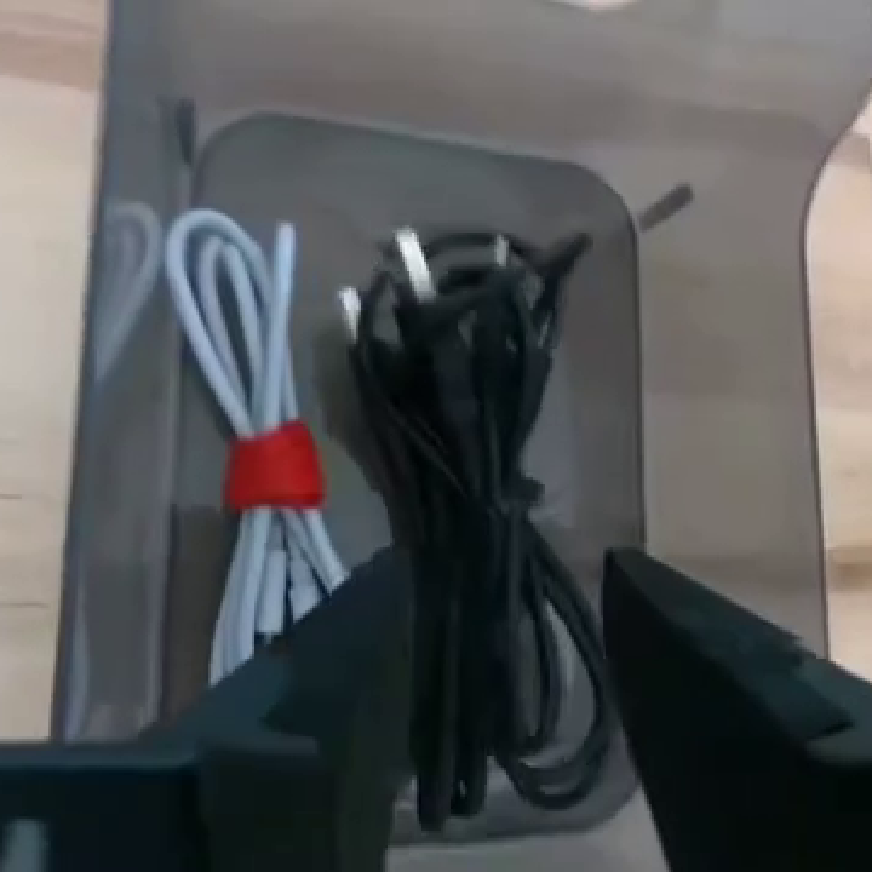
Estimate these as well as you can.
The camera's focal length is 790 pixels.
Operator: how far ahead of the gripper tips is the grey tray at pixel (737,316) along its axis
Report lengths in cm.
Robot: Roughly 13.6 centimetres ahead of the tips.
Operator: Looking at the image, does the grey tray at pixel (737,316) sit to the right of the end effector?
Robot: yes
